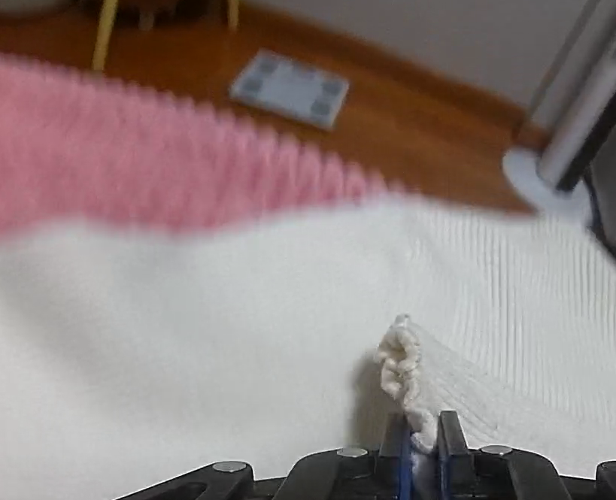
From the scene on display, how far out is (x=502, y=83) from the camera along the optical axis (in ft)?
4.903

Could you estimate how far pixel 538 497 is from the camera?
77 millimetres

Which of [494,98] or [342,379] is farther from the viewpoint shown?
[494,98]

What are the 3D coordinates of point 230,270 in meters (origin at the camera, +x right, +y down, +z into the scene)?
(-0.027, 0.007, 0.195)

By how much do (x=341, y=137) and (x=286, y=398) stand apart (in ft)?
3.801

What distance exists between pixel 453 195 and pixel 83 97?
106.5cm

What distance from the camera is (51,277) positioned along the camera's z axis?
0.514 feet

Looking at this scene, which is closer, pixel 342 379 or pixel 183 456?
pixel 183 456

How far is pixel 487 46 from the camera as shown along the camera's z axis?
1.448 metres

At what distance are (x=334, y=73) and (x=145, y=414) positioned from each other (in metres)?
1.447

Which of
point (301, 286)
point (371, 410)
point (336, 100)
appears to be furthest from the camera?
point (336, 100)

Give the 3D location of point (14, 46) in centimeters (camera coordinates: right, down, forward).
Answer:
(-78.2, -52.6, 126.1)

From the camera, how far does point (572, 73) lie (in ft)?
4.368

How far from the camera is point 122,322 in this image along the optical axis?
0.511ft

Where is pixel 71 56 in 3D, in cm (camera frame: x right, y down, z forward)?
(-60.9, -48.4, 128.0)

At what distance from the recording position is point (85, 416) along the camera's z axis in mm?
146

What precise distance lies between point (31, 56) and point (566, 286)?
1.400 metres

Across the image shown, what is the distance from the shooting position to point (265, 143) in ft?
0.910

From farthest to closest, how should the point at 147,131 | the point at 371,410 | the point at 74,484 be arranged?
the point at 147,131
the point at 371,410
the point at 74,484

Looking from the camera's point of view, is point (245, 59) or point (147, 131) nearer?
point (147, 131)

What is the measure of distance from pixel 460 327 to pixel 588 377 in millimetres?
61

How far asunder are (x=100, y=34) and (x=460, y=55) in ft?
3.138

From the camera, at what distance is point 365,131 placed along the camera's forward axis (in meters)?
1.330
